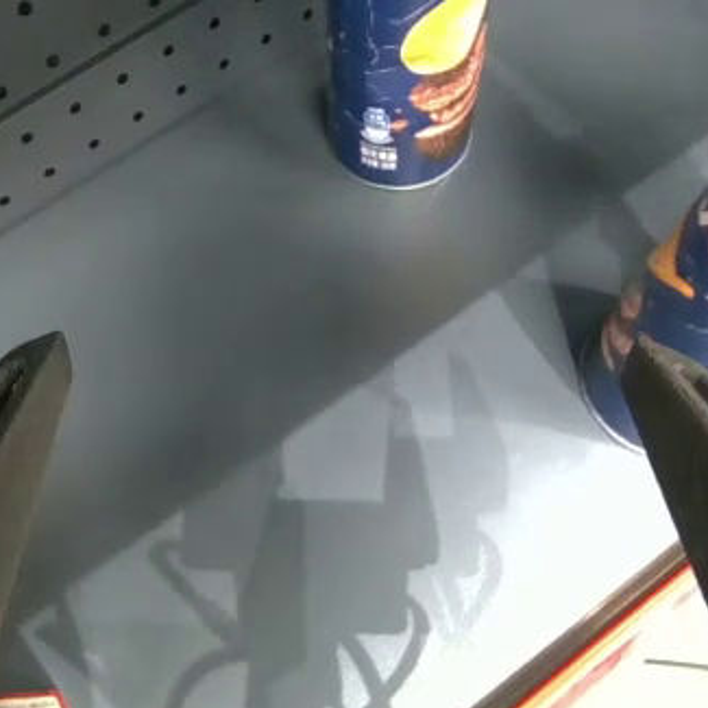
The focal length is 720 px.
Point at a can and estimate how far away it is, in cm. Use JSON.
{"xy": [404, 42], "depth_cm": 24.9}
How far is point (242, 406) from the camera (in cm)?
29.8
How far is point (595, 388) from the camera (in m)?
0.278
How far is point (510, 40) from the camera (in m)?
0.351
